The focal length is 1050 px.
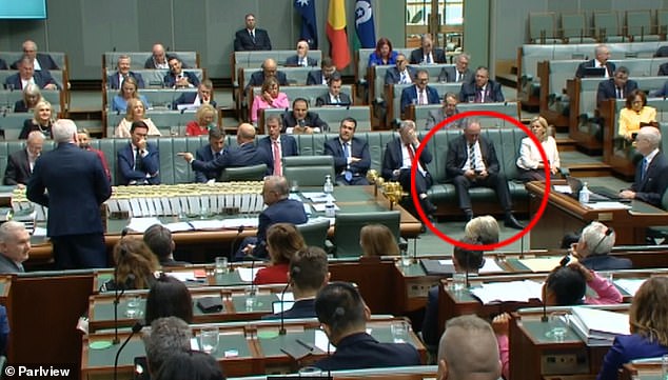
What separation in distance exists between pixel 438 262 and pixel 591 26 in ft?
43.1

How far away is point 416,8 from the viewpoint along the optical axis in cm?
1762

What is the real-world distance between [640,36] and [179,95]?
9.26m

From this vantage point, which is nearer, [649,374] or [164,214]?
[649,374]

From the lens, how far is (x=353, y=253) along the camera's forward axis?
7.29m

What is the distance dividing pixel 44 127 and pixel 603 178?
620 centimetres

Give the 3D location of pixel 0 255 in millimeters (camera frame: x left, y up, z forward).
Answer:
(1891, -370, 5977)

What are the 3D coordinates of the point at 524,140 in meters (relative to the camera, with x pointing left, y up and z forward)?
(-1.92, 0.50, 10.62)

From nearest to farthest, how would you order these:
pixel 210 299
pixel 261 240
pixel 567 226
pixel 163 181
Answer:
1. pixel 210 299
2. pixel 261 240
3. pixel 567 226
4. pixel 163 181

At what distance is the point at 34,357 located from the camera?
577 cm

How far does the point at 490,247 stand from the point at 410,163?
15.0 feet

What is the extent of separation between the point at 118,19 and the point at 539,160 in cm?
883

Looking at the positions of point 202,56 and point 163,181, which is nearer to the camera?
point 163,181

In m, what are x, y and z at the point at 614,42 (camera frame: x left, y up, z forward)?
(-4.68, 2.46, 17.58)

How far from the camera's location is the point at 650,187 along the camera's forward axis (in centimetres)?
883

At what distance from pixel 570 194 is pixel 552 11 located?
1042 cm

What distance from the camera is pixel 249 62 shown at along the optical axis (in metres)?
15.3

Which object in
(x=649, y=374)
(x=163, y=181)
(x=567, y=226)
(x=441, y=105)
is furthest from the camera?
(x=441, y=105)

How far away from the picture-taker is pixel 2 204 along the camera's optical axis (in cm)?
839

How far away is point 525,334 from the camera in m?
4.31

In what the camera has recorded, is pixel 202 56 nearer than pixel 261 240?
No

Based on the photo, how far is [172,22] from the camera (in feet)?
55.9

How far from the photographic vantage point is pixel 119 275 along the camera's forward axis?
5391 mm
